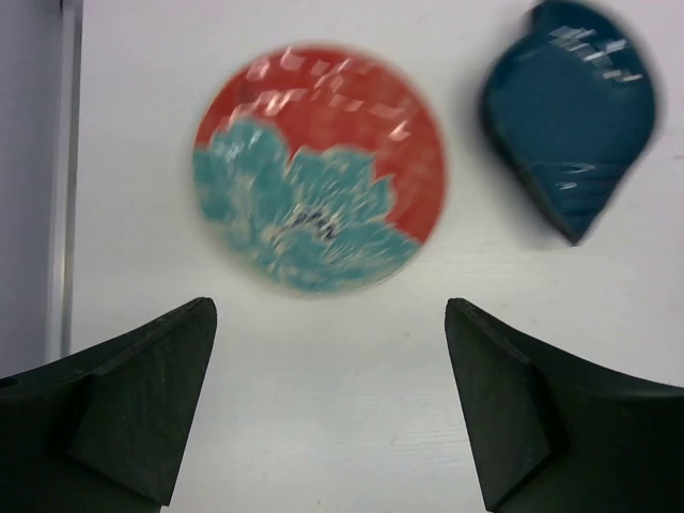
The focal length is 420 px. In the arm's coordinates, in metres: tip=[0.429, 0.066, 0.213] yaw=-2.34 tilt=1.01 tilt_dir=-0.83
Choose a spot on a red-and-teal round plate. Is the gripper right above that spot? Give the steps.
Red-and-teal round plate: at (319, 155)
Where the gripper would land: (316, 311)
Gap right in the picture ~ 0.001 m
Gap up in the picture ~ 0.135 m
Picture right, in the arm's axes = (cos(yaw), sin(yaw)) = (cos(-2.34), sin(-2.34)) = (-0.696, -0.718)
Picture up, in the arm's axes = (-sin(yaw), cos(yaw)) = (0.718, -0.696)
Move = gap right * picture right + gap up * picture up = 0.001 * (-0.696, -0.718) + 0.135 * (0.718, -0.696) = (0.096, -0.095) m
New position = tip + move = (0.429, 0.066) + (0.096, -0.095) = (0.525, -0.029) m
Length of the move = sqrt(0.096**2 + (-0.095)**2) = 0.135 m
Lined up (within 0.02 m)? 0.135 >= 0.02, so no
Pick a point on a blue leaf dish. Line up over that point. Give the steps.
Blue leaf dish: at (569, 98)
Where the gripper would land: (316, 311)
Gap right in the picture ~ 0.222 m
Gap up in the picture ~ 0.184 m
Picture right, in the arm's axes = (cos(yaw), sin(yaw)) = (cos(-2.34), sin(-2.34)) = (-0.696, -0.718)
Picture up, in the arm's axes = (-sin(yaw), cos(yaw)) = (0.718, -0.696)
Move = gap right * picture right + gap up * picture up = 0.222 * (-0.696, -0.718) + 0.184 * (0.718, -0.696) = (-0.022, -0.287) m
New position = tip + move = (0.429, 0.066) + (-0.022, -0.287) = (0.407, -0.221) m
Length of the move = sqrt((-0.022)**2 + (-0.287)**2) = 0.288 m
Lined up before moving (within 0.02 m)? 0.288 >= 0.02, so no
